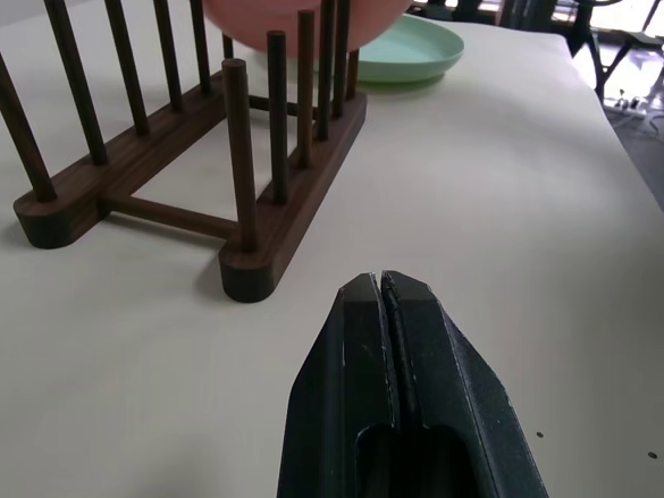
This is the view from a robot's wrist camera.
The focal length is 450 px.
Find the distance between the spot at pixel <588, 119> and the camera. ~40.1cm
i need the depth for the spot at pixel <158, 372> ~16.5cm
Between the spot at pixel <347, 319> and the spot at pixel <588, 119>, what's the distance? ~41.9cm
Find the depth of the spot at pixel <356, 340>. ~7.1cm
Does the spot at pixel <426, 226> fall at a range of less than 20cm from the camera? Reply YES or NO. NO
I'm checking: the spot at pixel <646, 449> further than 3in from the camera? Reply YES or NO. YES
